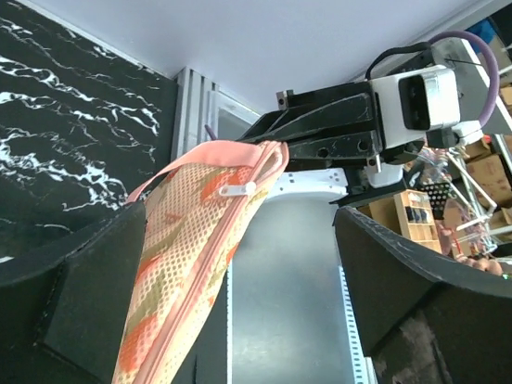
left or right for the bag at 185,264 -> left
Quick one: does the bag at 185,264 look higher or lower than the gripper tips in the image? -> lower
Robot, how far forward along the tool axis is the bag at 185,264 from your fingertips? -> 12 millimetres
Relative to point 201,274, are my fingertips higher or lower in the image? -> higher
